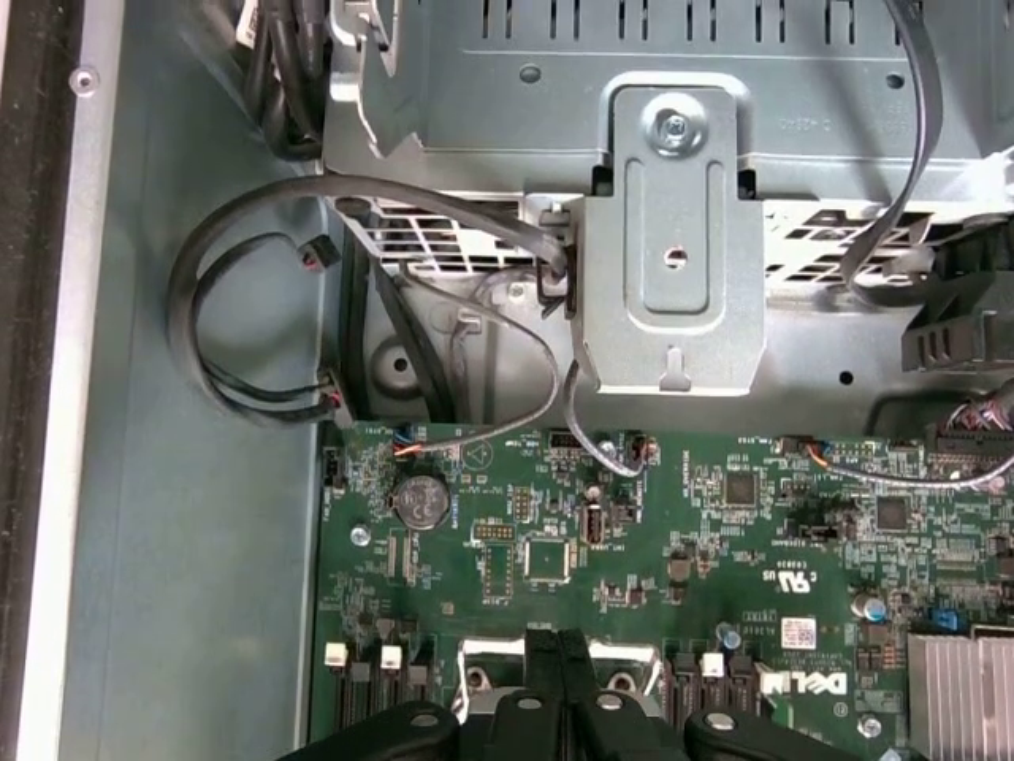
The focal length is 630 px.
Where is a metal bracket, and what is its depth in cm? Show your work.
Location: (670, 262)
Endpoints: (668, 89), (668, 392)
Size in pixels = 392 − 89 = 303 px
Actual size ≈ 8.4 cm
Distance from the camera = focal length × actual size ÷ size in pixels = 630 × 8.4 ÷ 303 = 17.5 cm
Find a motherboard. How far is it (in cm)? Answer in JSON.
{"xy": [740, 577], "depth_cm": 23.9}
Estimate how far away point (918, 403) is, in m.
0.257
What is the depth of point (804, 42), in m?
0.170
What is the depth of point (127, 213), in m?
0.127
